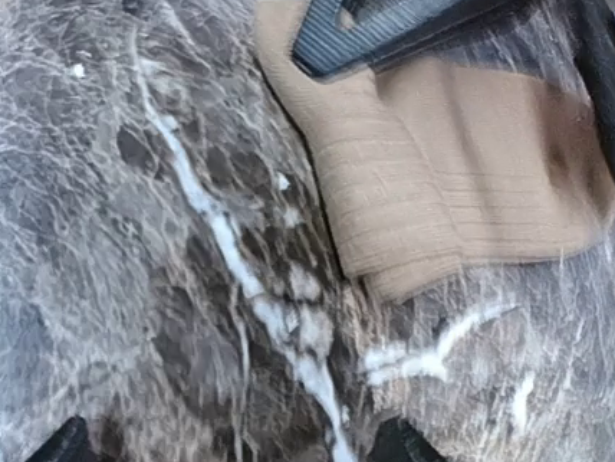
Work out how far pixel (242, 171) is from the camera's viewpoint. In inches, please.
5.6 in
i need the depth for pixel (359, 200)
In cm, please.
13.5 cm
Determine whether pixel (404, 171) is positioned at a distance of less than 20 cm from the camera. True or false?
True
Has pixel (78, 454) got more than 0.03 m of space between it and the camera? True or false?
True
